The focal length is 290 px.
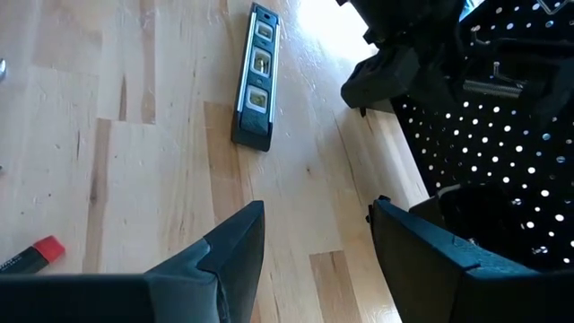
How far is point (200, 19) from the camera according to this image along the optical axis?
1.107 ft

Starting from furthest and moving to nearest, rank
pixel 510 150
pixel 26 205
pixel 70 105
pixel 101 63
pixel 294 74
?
pixel 294 74, pixel 510 150, pixel 101 63, pixel 70 105, pixel 26 205

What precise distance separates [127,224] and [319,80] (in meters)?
0.302

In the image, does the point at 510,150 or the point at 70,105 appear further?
the point at 510,150

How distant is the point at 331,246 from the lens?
0.292 metres

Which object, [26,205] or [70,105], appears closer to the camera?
[26,205]

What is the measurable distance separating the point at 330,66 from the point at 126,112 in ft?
0.971

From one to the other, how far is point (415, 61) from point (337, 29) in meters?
0.341

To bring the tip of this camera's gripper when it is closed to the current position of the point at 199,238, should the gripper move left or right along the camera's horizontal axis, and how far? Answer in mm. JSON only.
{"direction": "left", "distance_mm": 84}

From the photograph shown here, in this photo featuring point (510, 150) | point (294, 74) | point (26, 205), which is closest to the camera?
point (26, 205)

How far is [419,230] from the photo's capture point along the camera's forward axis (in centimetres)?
7.7

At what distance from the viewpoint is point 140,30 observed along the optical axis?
0.937ft

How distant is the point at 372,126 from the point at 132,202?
32.8 centimetres

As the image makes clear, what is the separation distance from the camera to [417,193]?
41.3 centimetres

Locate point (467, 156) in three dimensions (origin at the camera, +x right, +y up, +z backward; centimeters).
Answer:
(21.4, 0.7, -35.2)

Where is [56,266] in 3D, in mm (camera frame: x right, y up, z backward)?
(-145, -64, -176)

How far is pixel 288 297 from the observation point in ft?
0.801

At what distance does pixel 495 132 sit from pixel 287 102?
0.790 ft

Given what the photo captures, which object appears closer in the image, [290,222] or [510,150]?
[290,222]

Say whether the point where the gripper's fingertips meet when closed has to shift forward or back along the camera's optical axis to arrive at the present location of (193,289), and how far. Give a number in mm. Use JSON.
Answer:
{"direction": "back", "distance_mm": 61}

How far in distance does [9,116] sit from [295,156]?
23.4 cm

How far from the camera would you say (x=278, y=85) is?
35.7cm

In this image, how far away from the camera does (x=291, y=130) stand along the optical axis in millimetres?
335

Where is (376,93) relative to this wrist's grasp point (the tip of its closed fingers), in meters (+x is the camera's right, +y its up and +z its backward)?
(0.048, 0.066, -0.093)

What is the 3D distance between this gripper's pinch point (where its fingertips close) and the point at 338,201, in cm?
22.0

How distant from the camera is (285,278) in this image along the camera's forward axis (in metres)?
0.251

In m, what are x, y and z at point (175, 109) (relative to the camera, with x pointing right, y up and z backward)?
(-0.108, 0.049, -0.268)
